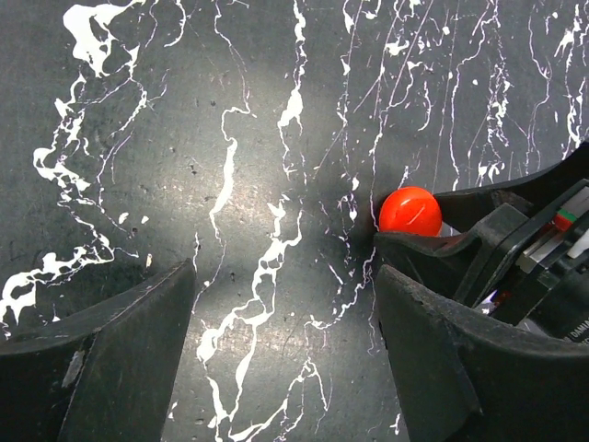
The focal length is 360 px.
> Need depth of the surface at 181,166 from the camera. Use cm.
21.8 cm
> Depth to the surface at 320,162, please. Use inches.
9.9 in
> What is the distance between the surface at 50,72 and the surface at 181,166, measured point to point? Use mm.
85 mm
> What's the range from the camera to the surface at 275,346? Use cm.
23.9 cm
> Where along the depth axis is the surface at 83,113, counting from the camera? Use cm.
20.0 cm
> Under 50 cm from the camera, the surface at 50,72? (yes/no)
yes
